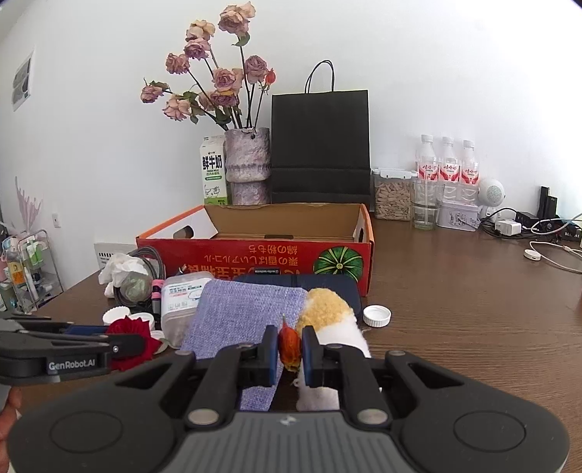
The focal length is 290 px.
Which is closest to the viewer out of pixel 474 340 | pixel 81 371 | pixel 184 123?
pixel 81 371

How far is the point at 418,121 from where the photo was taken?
696 millimetres

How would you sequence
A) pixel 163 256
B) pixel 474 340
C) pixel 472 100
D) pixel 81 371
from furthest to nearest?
pixel 472 100 > pixel 163 256 > pixel 474 340 > pixel 81 371

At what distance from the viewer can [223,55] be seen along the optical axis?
780 mm

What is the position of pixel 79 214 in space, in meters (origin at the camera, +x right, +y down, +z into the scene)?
(-1.074, -0.143, 1.175)

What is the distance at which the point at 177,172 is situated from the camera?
95.2cm

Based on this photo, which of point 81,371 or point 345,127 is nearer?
point 81,371

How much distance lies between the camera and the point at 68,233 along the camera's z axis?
1.25 metres

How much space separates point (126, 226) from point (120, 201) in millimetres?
113

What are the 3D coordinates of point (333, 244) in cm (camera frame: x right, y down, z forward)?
(4.8, 0.9, 32.7)

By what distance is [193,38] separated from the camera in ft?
1.87

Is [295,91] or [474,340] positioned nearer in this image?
[474,340]

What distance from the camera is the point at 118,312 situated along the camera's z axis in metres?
0.29

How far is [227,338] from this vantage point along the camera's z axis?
218mm

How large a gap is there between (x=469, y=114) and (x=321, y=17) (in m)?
0.51

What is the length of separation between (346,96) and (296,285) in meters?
0.54

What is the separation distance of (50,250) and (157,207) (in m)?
1.06

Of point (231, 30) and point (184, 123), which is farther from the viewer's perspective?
point (184, 123)

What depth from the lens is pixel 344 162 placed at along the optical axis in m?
0.68

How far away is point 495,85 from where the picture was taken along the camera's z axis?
0.59 m

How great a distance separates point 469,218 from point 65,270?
6.516ft

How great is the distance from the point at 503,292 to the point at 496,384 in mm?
197

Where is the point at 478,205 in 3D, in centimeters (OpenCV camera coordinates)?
(52.0, -9.9, 67.6)
